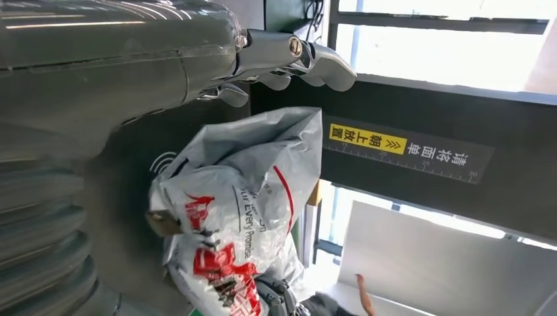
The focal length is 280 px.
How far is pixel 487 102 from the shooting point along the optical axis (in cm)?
27.5
